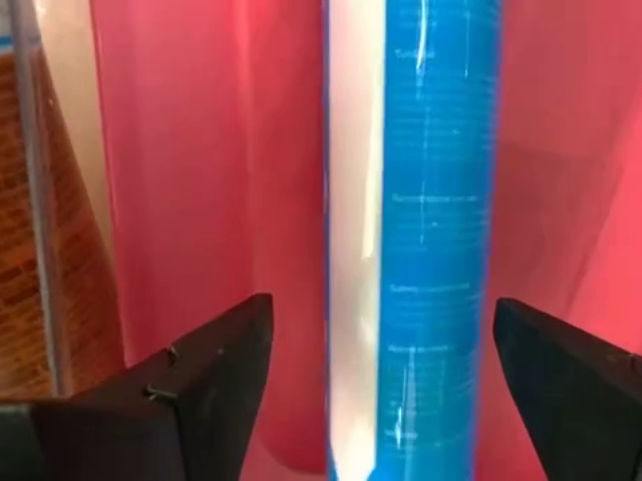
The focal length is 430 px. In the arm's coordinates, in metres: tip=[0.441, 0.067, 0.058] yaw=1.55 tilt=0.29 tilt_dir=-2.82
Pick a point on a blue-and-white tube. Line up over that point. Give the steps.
Blue-and-white tube: pixel (412, 47)
Where the gripper would land: (395, 320)
Offset right in the image ≈ 0.004 m
Offset up in the image ≈ 0.061 m
Image right, in the arm's axes = (cos(yaw), sin(yaw)) = (cos(1.55), sin(1.55)) = (0.021, 1.000)
Image up, in the arm's axes = (-sin(yaw), cos(yaw)) = (-1.000, 0.021)
Move = offset right × image right + offset up × image up = 0.004 × (0.021, 1.000) + 0.061 × (-1.000, 0.021) = (-0.061, 0.005) m
Target = tip + move = (0.441, 0.067) + (-0.061, 0.005) = (0.380, 0.072) m
Length of the move = √((-0.061)² + 0.005²) = 0.061 m
Lined up before the move (within 0.02 m)? 0.061 ≥ 0.02, so no
